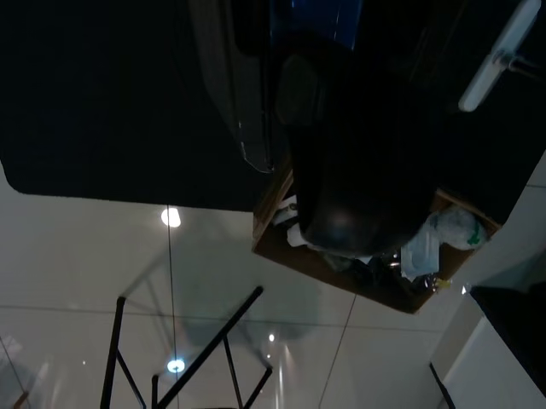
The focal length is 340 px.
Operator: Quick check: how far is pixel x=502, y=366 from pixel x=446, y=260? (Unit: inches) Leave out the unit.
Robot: 15
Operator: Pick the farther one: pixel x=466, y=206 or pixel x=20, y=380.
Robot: pixel x=20, y=380
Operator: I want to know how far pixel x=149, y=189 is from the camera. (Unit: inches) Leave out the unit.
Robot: 31
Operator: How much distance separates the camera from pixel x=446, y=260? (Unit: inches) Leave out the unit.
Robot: 28
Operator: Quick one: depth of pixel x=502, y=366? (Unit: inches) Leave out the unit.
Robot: 33
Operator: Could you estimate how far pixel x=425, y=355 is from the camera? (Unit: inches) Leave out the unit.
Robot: 43
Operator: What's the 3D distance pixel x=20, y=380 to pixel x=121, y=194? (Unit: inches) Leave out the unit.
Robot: 33
